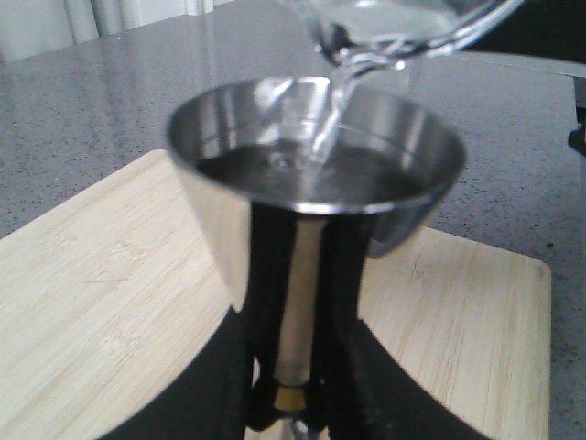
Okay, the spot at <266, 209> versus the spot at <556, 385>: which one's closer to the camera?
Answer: The spot at <266, 209> is the nearer one.
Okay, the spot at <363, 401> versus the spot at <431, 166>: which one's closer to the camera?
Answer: The spot at <363, 401> is the nearer one.
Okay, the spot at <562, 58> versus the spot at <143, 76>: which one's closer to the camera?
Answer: The spot at <562, 58> is the nearer one.
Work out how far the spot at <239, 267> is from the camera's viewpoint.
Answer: About 7.4 cm from the camera.
